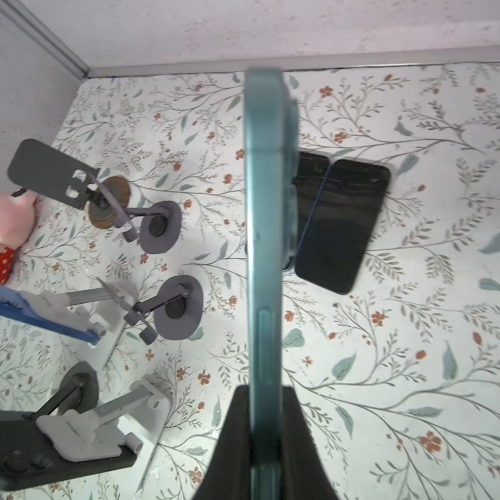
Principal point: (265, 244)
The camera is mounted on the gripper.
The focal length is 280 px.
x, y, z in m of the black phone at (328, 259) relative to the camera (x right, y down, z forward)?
(0.071, 0.018, 0.320)
